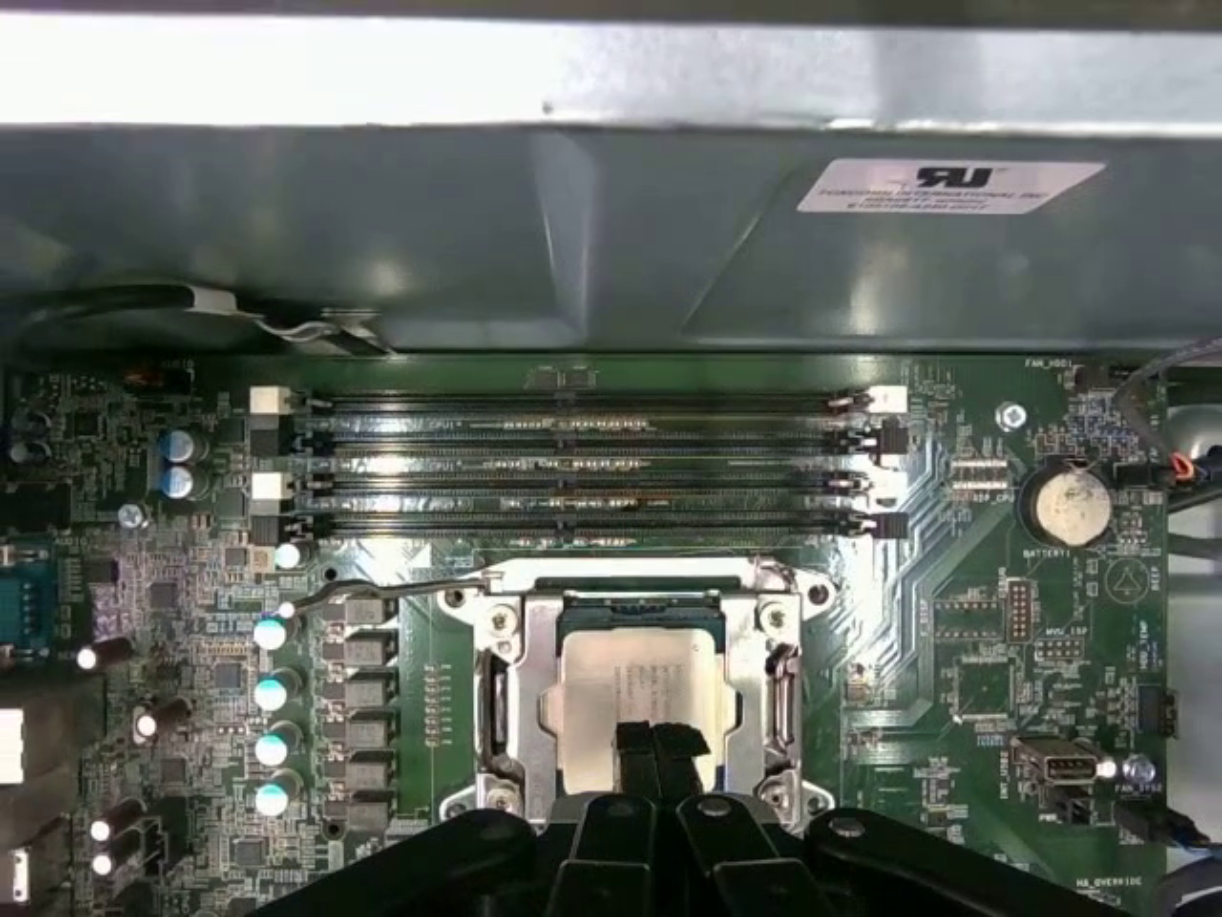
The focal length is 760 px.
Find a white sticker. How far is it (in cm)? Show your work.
Position in the image: (854, 186)
Opposite edges: (814, 185), (1066, 189)
Span in pixels = √((1066 - 814)² + (189 - 185)²) = 252 px
Physical span ≈ 3.0 cm
Depth = focal length · physical span / span in pixels = 760 · 3.0 / 252 = 9.0 cm
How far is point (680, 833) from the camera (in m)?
0.113
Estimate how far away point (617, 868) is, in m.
0.094
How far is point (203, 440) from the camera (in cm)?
19.2
